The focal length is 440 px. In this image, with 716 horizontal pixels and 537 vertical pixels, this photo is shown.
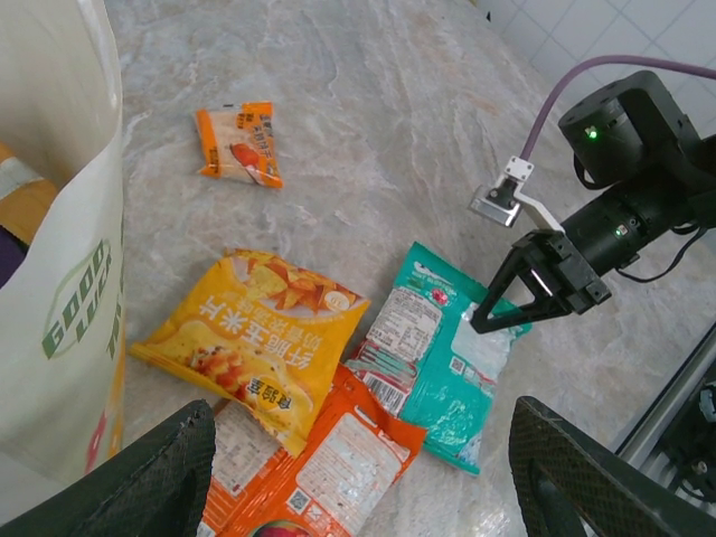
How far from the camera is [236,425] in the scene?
296 mm

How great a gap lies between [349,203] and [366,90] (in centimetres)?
18.7

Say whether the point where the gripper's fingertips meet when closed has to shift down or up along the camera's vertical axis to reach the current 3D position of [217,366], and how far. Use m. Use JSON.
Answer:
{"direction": "down", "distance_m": 0.031}

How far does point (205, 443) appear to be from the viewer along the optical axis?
3.57 inches

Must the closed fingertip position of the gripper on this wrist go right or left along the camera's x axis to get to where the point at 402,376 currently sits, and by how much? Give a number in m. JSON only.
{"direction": "right", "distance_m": 0.035}

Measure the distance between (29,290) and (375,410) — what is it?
0.941ft

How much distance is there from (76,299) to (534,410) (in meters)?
0.10

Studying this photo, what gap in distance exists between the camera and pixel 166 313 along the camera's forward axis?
33.9 cm

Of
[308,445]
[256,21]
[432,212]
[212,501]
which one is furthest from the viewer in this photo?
[256,21]

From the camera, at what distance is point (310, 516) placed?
10.84 inches

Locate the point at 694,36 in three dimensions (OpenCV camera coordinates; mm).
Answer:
(468, -325, 603)

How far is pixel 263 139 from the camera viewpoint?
428 mm

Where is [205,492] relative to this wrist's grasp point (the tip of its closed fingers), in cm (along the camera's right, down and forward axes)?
(-3.3, 1.4, -0.4)

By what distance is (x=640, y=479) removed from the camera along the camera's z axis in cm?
6.1

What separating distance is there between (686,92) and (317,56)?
53.7 cm

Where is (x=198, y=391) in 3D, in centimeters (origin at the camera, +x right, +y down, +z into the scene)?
(-11.6, 8.8, 31.9)

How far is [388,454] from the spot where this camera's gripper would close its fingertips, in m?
0.25

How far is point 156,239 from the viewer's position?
36.6 centimetres

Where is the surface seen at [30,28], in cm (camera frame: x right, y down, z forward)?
(-12.6, -9.4, 16.8)

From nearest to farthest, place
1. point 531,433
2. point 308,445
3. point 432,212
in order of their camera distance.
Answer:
point 531,433
point 308,445
point 432,212

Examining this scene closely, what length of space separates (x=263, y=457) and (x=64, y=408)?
19.7cm

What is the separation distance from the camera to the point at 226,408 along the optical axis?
30.3cm

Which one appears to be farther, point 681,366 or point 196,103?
point 681,366

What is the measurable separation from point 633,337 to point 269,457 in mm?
423

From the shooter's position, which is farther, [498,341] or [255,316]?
[498,341]

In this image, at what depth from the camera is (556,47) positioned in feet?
2.45
